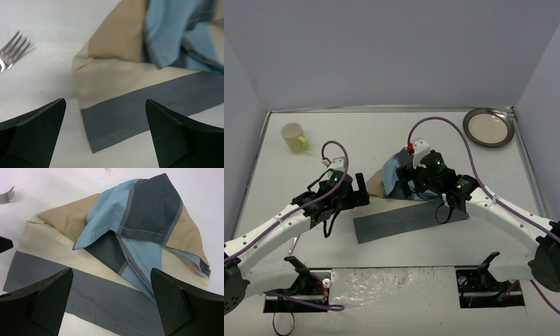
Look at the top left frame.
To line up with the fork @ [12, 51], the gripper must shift left.
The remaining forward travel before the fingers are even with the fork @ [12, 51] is 8 centimetres.
